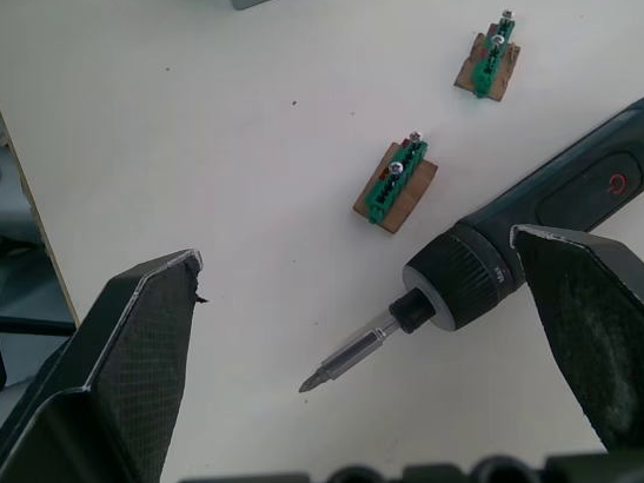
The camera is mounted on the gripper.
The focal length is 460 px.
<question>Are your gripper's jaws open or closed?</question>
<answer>Open</answer>
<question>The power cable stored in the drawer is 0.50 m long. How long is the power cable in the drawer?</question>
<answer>The power cable in the drawer is 0.50 m long.</answer>
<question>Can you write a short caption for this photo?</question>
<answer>A dark electric screwdriver lies on a white tabletop near two small green parts mounted on brown pieces.</answer>
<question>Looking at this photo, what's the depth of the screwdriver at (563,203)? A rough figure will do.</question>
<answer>0.19 m</answer>
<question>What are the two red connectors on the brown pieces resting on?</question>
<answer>The connectors on the brown pieces are mainly green, not red, and they rest on a white surface.</answer>
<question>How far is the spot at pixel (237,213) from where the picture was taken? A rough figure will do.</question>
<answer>0.23 m</answer>
